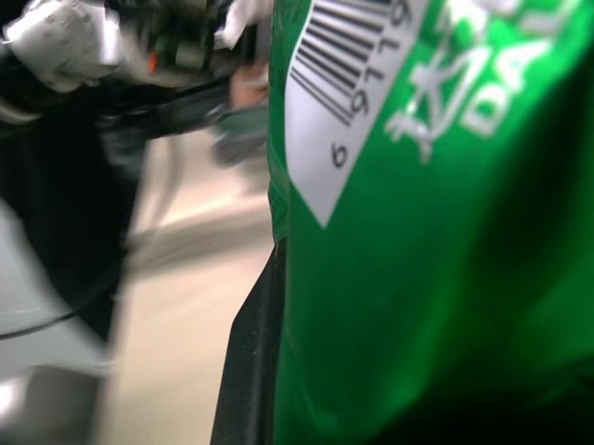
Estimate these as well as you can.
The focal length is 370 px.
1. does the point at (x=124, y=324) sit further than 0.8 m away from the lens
No.
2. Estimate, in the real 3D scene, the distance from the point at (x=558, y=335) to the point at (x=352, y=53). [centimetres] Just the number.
4.9
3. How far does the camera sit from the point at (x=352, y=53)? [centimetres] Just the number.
5.7
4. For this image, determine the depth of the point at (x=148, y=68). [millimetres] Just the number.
251
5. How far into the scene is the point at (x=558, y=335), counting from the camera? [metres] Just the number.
0.048
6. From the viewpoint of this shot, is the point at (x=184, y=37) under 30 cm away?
Yes.
